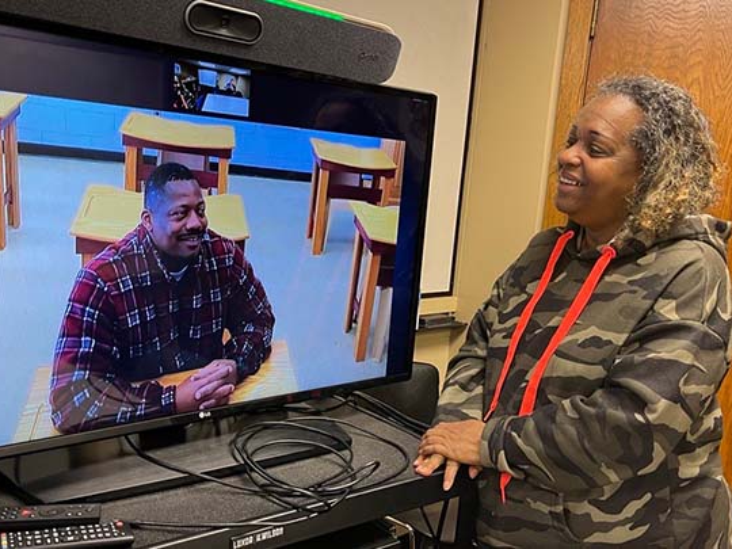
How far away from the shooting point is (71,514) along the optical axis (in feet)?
3.30

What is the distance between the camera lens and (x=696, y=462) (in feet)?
4.22

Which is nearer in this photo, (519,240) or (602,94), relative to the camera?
(602,94)

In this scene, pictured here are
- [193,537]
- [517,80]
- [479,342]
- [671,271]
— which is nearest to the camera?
[193,537]

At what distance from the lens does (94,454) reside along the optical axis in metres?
1.23

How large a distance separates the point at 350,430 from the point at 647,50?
4.68 ft

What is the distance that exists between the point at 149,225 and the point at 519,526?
2.83 ft

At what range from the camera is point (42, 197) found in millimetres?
1004

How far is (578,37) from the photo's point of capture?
215cm

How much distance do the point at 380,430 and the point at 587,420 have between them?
0.49 meters

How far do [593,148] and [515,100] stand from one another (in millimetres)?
1047

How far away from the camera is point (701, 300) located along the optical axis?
121 cm

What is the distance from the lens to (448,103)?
7.65ft

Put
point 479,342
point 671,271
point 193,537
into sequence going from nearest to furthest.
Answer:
point 193,537 < point 671,271 < point 479,342

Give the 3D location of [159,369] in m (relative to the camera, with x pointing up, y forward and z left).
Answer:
(-0.16, 1.18, 0.36)

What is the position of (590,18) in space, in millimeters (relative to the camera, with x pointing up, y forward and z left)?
(774, 2121, -677)

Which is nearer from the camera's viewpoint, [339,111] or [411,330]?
[339,111]

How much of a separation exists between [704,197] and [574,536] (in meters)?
0.66

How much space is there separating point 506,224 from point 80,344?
1.59 m

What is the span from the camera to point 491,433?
1265mm

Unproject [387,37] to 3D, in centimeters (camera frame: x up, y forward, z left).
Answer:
(49, 143, -4)

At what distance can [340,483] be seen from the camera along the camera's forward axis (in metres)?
1.23

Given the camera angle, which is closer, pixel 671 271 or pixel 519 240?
pixel 671 271
